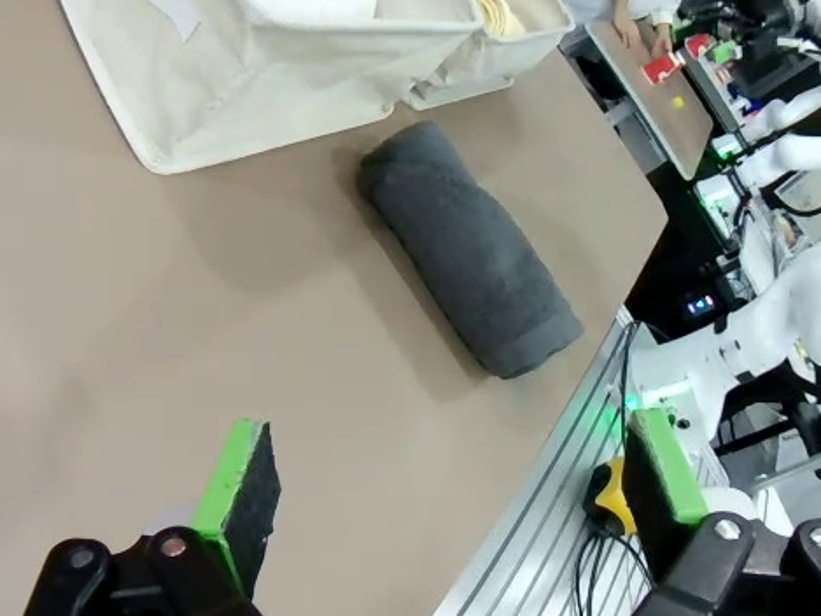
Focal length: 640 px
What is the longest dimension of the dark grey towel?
203 millimetres
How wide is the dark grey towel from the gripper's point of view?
83 millimetres
